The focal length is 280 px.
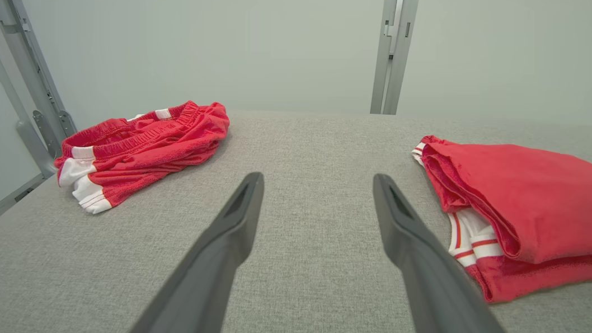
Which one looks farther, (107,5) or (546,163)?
(107,5)

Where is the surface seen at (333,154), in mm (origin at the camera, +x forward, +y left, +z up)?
(360, -50, 17)

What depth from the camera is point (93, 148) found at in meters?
0.31

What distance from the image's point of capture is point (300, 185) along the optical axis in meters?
0.31

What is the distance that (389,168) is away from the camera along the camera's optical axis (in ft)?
1.08

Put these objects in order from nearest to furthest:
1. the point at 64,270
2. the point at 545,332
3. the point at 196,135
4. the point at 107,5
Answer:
1. the point at 545,332
2. the point at 64,270
3. the point at 196,135
4. the point at 107,5

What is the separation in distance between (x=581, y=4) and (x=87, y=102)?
1.43 meters

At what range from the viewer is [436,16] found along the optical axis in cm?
66.7

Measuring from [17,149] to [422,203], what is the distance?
42.62 inches

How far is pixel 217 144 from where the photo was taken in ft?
1.22

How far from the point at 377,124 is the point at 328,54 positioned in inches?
15.08

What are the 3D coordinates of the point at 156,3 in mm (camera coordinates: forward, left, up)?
(721, 366, 429)

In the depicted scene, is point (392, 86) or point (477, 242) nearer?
point (477, 242)

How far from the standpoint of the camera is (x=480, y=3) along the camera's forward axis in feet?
2.10

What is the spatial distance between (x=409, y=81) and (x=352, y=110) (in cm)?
18.0

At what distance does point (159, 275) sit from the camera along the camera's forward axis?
22.4cm

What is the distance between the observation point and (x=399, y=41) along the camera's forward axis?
707 millimetres

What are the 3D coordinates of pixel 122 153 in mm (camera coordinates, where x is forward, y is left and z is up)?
(315, 196, 15)

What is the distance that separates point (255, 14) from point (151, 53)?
325 mm

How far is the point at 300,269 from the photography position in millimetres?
224

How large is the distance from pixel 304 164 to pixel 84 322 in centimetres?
24.7

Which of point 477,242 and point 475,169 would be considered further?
point 475,169

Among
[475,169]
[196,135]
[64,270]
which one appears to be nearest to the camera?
[64,270]
